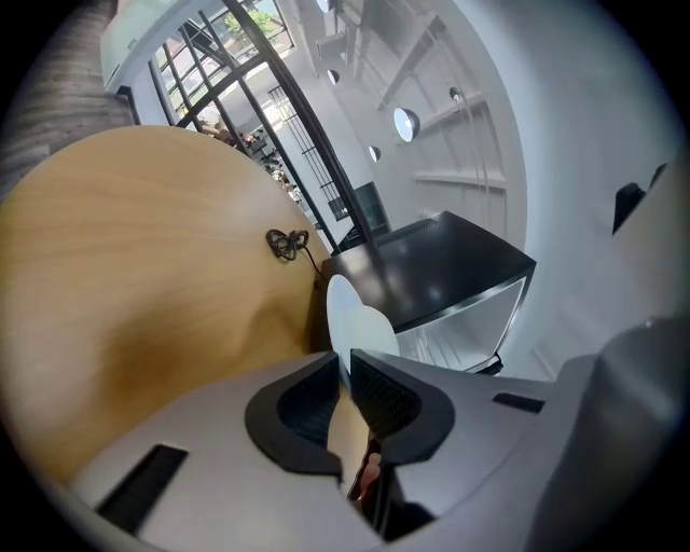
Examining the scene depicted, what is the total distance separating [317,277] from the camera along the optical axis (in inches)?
19.98

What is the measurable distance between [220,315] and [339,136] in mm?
5565

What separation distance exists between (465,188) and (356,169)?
121.54 inches

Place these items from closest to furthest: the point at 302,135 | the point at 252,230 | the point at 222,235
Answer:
the point at 222,235 → the point at 252,230 → the point at 302,135

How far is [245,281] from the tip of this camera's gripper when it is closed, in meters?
0.202

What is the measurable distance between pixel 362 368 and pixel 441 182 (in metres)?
4.758

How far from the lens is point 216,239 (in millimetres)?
201

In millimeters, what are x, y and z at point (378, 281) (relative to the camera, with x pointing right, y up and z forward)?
(80, -23, 346)

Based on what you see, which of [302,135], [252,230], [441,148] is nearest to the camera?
[252,230]

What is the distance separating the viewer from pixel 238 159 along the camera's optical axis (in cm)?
30.9

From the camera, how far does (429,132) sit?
8.963 feet

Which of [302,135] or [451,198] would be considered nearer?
[451,198]

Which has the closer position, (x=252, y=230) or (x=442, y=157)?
(x=252, y=230)

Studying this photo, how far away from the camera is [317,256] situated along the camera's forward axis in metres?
0.573

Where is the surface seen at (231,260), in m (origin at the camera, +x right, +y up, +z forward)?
(-0.166, 0.016, 0.218)

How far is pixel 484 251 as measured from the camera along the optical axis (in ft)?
0.870

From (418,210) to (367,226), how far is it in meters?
5.147

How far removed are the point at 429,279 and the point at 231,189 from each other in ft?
1.366

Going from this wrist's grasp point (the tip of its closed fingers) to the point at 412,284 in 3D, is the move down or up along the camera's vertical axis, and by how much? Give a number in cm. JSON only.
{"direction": "up", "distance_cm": 2.9}

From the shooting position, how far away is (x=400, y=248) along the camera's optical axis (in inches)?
16.03

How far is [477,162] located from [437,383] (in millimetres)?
3758

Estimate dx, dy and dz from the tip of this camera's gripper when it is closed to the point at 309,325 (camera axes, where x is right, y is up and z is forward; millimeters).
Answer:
(-82, -71, 254)

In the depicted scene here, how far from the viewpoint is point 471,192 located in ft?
8.792

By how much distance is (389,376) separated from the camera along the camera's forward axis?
6.7cm

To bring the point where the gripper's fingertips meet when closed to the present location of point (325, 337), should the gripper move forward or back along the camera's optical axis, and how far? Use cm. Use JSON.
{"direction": "forward", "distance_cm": 18.1}

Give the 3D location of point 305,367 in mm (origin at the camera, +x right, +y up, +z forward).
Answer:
(-20, -52, 81)
